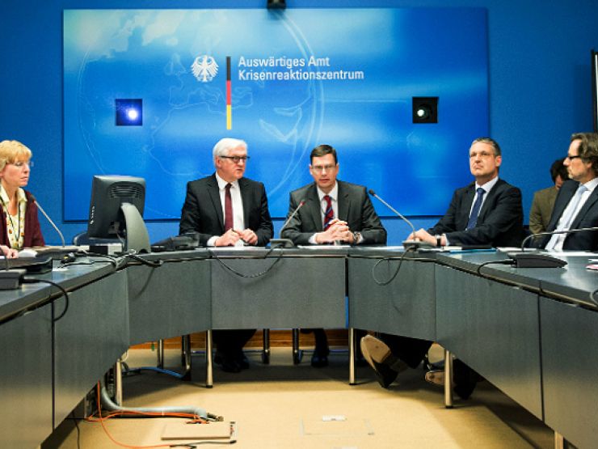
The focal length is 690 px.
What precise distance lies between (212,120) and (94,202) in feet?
6.32

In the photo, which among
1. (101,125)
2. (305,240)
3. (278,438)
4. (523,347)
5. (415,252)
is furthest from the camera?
(101,125)

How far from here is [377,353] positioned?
12.2ft

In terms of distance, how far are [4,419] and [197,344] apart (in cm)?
347

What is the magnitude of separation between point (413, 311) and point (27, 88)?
3.30 meters

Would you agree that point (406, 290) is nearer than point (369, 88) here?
Yes

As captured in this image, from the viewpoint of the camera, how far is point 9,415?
5.20ft

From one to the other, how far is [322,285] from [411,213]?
5.04 ft

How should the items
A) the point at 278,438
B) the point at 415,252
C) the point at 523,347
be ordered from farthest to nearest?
the point at 415,252, the point at 278,438, the point at 523,347

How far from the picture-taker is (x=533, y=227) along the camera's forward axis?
199 inches

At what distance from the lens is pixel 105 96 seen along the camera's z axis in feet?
16.5

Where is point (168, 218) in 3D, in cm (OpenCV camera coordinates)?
(-96, -5, 508)

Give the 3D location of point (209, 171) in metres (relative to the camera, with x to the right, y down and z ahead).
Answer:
(-0.66, -0.39, 5.09)

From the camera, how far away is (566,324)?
1.81 meters

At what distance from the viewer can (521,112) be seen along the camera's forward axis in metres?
5.25

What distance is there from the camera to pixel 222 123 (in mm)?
5085

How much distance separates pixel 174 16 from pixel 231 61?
20.7 inches

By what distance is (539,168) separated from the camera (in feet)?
17.3

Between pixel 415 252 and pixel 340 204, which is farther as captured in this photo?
pixel 340 204

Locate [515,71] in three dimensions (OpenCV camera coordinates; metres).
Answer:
(1.62, -1.14, 5.24)

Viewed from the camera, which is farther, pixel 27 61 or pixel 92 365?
pixel 27 61

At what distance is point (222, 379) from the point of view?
4.08 meters

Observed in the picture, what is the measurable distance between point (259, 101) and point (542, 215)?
87.0 inches
